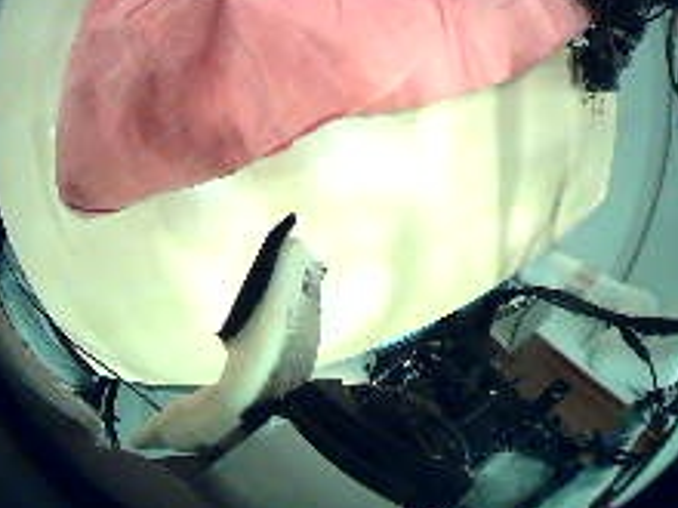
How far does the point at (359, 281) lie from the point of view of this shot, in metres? About 0.255 m.
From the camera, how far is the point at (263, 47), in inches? About 3.7 in.
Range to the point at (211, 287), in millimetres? About 218 mm.
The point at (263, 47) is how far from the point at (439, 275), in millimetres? About 296 mm.
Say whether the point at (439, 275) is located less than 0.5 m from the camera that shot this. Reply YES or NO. YES.
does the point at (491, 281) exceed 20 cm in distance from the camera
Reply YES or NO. YES.
